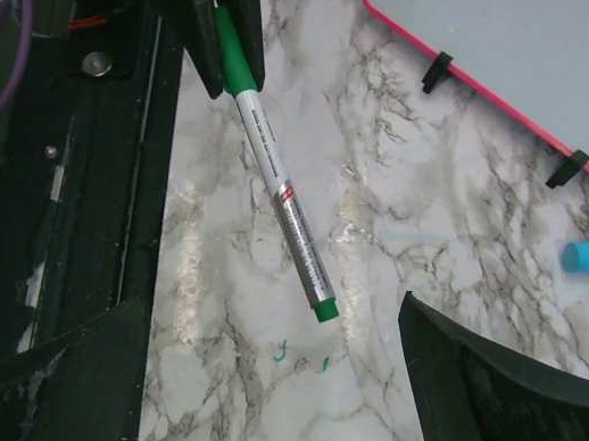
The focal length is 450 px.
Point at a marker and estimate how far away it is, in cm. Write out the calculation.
Position in the image: (239, 80)
Opposite edges: (217, 21), (329, 319)
Size in pixels = sqrt((329 - 217)**2 + (319 - 21)**2) = 318 px
True size ~ 13.2 cm
Distance from the camera = focal length * true size / size in pixels = 450 * 13.2 / 318 = 18.7 cm
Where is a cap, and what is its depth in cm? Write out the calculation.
Position in the image: (583, 256)
Opposite edges: (585, 242), (585, 271)
Size in pixels = 271 - 242 = 29 px
True size ~ 2.3 cm
Distance from the camera = focal length * true size / size in pixels = 450 * 2.3 / 29 = 35.7 cm
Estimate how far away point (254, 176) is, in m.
0.405
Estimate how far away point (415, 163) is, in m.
0.407
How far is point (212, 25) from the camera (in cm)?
17.7
